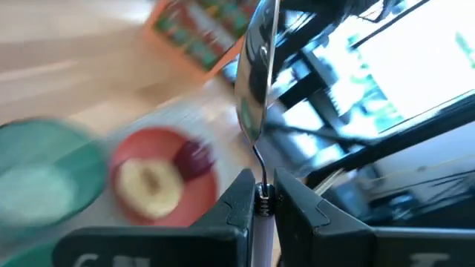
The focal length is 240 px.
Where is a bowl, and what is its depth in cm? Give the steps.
Location: (48, 149)
Opposite edges: (54, 119), (54, 225)
Span in the image = 225 - 119 = 106 px
Physical span ≈ 9.5 cm
Depth = focal length · physical span / span in the image = 240 · 9.5 / 106 = 21.5 cm
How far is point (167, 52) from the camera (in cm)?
60.0
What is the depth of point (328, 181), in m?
0.707
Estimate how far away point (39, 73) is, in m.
0.378
